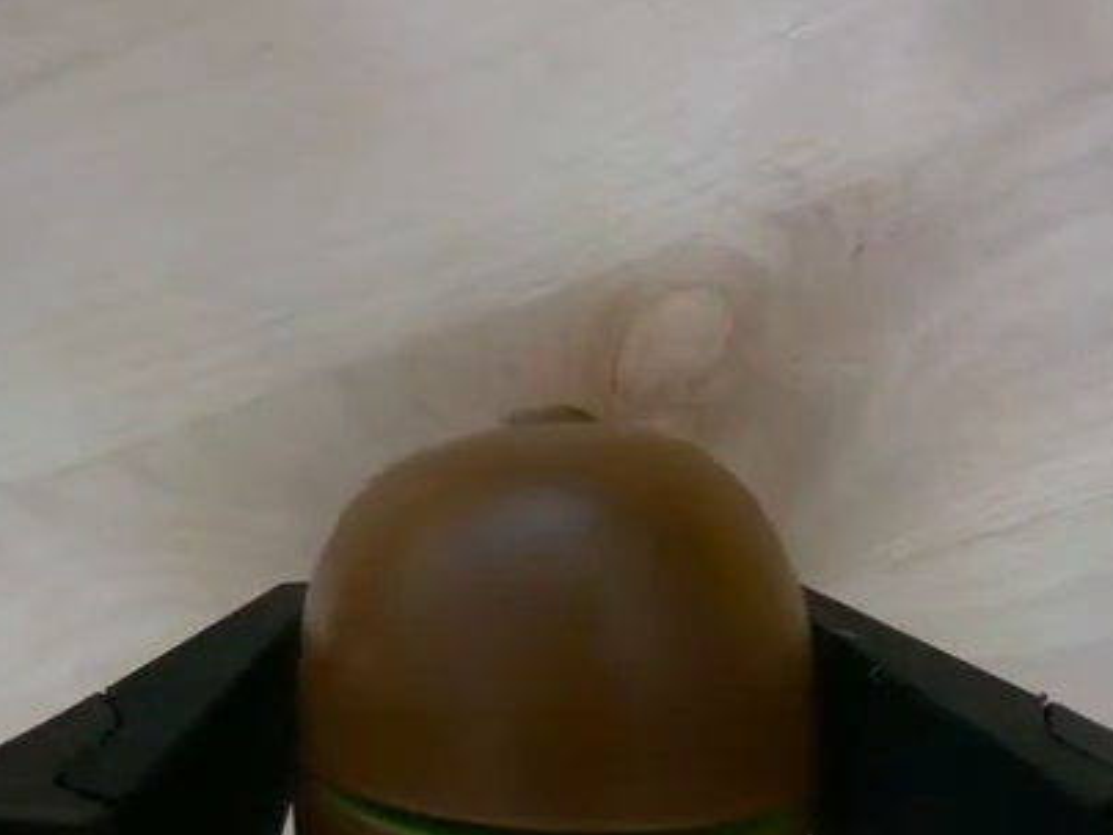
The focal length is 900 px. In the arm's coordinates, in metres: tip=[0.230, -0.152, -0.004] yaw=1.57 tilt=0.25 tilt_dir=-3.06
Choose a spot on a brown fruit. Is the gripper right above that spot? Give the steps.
Brown fruit: at (555, 676)
Spot straight below the gripper: (518, 614)
Error right in the picture ≈ 0.000 m
Error up in the picture ≈ 0.005 m (as if seen from straight overhead; perspective puts the point's pixel below the landing spot)
Picture right, in the arm's axes = (cos(yaw), sin(yaw)) = (cos(1.57), sin(1.57)) = (0.001, 1.000)
Picture up, in the arm's axes = (-sin(yaw), cos(yaw)) = (-1.000, 0.001)
Move = error right * picture right + error up * picture up = 0.000 * (0.001, 1.000) + 0.005 * (-1.000, 0.001) = (-0.005, 0.000) m
New position = tip + move = (0.230, -0.152) + (-0.005, 0.000) = (0.225, -0.152) m
Distance to move = sqrt((-0.005)^2 + 0.000^2) = 0.005 m
Lined up (within 0.02 m)? 0.005 < 0.02, so yes
